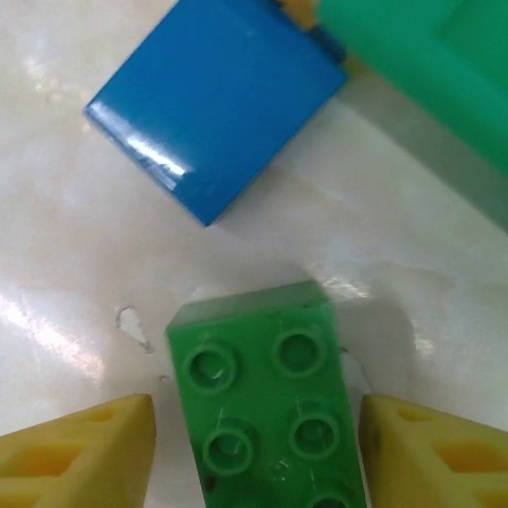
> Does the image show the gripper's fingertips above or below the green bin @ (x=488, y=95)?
Below.
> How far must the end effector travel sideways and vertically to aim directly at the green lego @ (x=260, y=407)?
Right by 0.0 centimetres, then up by 1.4 centimetres.
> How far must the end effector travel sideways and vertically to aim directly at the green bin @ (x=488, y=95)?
Right by 3.1 centimetres, then up by 6.8 centimetres.
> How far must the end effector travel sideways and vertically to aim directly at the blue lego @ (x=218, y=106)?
Left by 0.7 centimetres, then up by 6.4 centimetres.
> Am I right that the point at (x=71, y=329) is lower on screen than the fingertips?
No.
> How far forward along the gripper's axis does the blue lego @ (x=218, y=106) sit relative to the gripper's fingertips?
1.1 centimetres.
